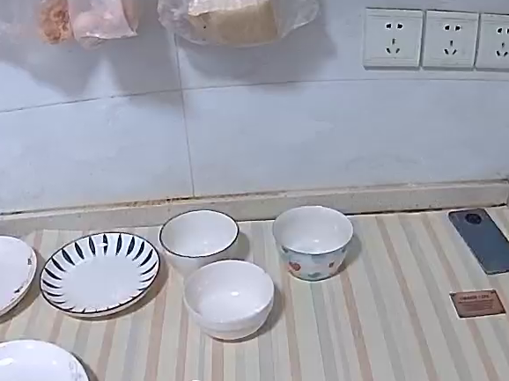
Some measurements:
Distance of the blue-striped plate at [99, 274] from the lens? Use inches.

32.4 inches

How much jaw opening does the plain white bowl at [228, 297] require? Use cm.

11.9 centimeters

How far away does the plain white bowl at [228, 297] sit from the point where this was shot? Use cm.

73.0 centimeters

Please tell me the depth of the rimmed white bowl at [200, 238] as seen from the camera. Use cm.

80.6 centimeters

